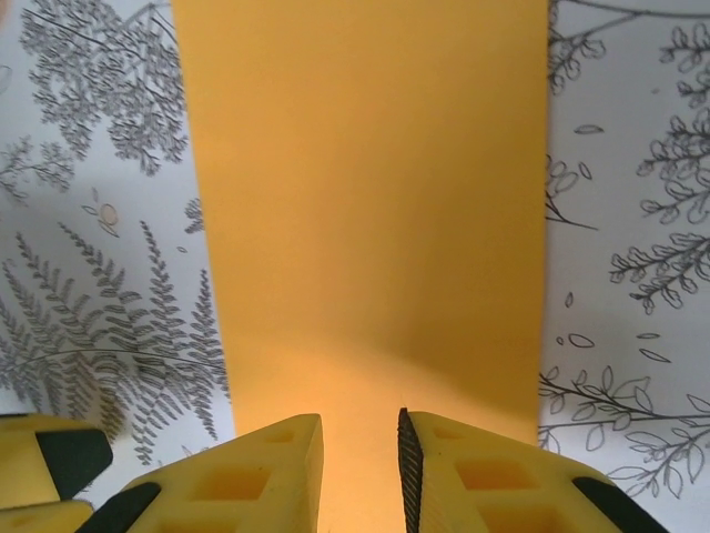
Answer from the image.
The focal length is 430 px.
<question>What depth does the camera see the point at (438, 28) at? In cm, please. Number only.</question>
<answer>9.2</answer>
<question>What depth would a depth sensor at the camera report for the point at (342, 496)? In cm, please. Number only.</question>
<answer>13.5</answer>
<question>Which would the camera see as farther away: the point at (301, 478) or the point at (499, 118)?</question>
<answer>point at (499, 118)</answer>
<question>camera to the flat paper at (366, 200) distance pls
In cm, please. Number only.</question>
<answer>10.8</answer>
